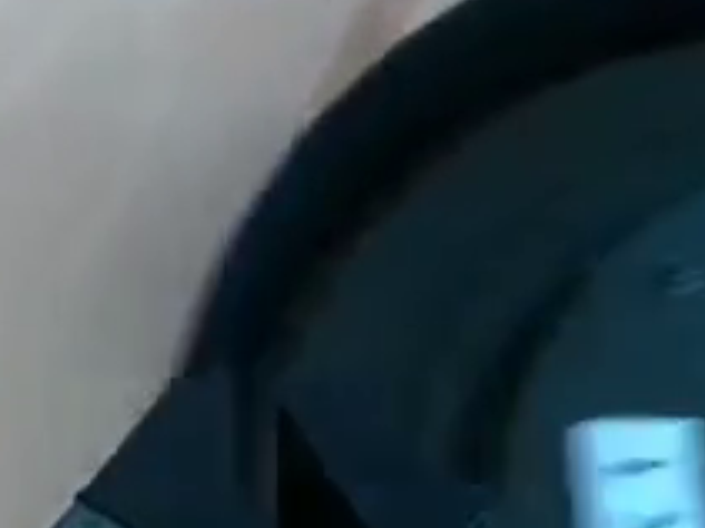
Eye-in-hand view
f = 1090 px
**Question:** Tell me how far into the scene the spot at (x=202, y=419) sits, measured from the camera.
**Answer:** 9.1 cm

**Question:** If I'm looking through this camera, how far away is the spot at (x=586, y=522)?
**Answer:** 12.2 cm

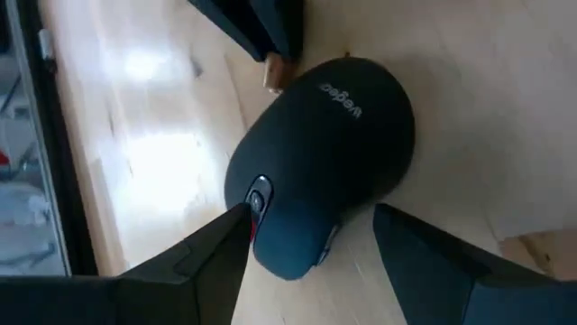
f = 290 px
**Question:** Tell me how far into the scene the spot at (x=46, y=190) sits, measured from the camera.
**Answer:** 28.3 cm

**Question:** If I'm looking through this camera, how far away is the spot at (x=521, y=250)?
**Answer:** 9.7 cm

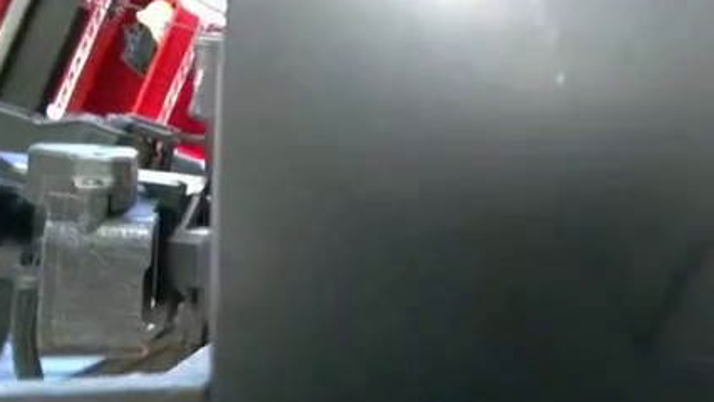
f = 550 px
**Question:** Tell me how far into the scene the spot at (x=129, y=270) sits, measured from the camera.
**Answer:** 18.9 cm

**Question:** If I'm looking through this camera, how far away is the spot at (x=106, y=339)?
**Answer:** 18.7 cm

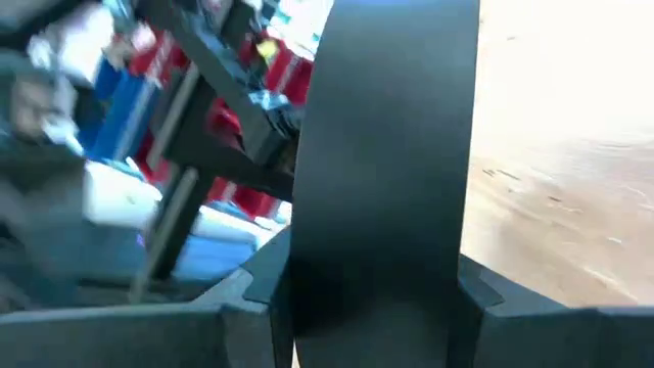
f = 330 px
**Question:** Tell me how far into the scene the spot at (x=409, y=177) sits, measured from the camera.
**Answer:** 7.4 cm

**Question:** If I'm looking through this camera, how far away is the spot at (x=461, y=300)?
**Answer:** 6.5 cm

